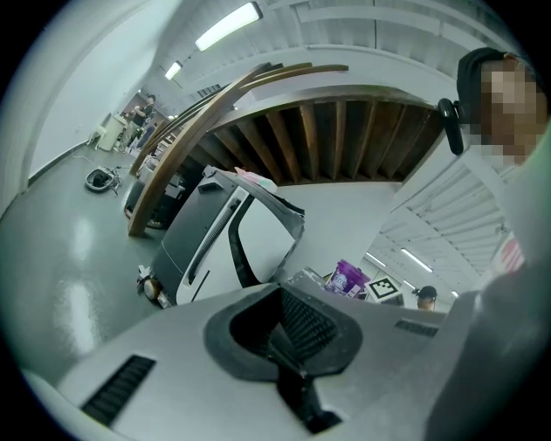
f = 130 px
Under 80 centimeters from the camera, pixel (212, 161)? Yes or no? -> No.
